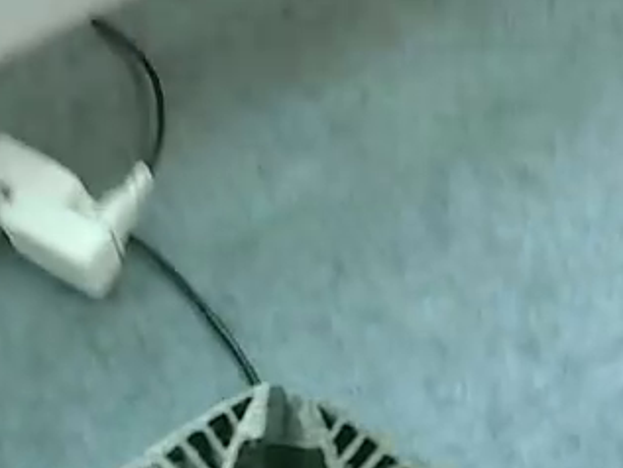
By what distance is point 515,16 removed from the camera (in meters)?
0.464

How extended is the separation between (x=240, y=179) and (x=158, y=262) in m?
0.057

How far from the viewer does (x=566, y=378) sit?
37.8 centimetres

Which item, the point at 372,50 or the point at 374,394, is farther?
the point at 372,50

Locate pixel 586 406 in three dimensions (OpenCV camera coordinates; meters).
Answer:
(0.117, 0.073, 0.372)

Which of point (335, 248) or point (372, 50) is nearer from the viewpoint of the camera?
point (335, 248)

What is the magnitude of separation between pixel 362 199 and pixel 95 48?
0.169 meters

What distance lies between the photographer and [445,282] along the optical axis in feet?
1.321

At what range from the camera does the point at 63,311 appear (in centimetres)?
41.3

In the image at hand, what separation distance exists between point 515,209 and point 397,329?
0.083 m

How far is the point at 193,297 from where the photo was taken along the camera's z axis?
1.334 feet

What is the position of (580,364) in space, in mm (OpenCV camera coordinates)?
(117, 57, 380)

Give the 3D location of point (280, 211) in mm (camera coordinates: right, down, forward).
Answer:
(-15, -11, 426)

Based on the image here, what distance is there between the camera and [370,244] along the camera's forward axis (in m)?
0.414

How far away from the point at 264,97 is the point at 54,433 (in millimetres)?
190

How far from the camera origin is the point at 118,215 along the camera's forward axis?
0.394 meters

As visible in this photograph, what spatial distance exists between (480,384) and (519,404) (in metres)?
0.018

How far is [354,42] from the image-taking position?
18.30 inches

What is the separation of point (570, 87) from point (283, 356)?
0.652 feet

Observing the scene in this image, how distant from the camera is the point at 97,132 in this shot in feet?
1.487

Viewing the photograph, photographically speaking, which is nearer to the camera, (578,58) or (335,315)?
(335,315)
